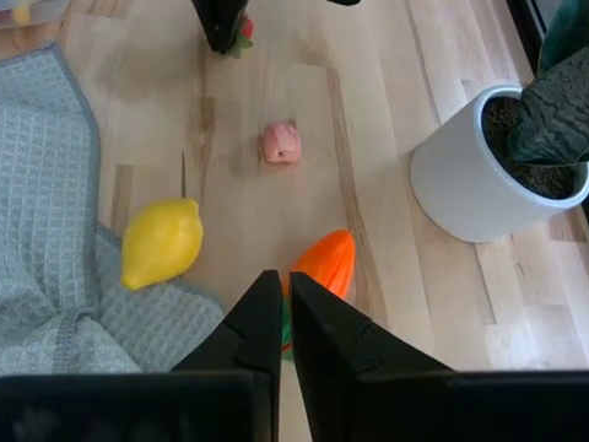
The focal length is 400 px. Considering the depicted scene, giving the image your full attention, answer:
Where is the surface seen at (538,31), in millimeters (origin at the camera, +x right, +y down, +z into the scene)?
(257, -201, 448)

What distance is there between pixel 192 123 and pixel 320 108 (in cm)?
10.8

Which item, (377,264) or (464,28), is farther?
(464,28)

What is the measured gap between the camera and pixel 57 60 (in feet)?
0.866

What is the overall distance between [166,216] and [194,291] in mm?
50

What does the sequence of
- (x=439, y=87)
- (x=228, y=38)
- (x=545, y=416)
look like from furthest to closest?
(x=439, y=87), (x=228, y=38), (x=545, y=416)

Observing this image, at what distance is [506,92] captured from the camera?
29.9cm

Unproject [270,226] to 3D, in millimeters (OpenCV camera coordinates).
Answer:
(-17, 4, 277)

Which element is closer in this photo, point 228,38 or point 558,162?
point 558,162

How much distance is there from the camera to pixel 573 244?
0.365m

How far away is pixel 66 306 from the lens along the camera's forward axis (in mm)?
200

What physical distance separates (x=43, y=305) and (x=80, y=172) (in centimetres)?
8.9

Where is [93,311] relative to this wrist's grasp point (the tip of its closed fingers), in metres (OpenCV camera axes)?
(-0.102, 0.028, 0.085)

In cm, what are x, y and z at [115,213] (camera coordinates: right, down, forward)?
(-11.3, -0.5, 24.5)

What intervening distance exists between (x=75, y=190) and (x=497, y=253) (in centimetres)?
31.4

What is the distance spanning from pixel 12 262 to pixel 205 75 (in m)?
0.194

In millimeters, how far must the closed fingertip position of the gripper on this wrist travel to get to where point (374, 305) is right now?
185

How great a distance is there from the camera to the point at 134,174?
0.258m

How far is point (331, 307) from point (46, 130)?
0.751ft

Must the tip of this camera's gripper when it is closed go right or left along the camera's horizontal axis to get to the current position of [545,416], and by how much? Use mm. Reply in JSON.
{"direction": "right", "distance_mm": 22}

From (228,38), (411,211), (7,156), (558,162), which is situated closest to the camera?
(7,156)

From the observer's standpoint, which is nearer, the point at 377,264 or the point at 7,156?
the point at 7,156

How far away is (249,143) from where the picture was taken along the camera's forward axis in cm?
29.7

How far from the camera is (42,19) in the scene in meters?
0.271

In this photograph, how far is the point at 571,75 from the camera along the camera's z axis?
0.664ft

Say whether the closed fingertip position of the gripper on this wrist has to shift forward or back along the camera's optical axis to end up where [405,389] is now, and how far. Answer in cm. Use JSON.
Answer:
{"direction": "back", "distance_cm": 6.5}

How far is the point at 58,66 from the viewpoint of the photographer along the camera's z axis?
0.863 feet
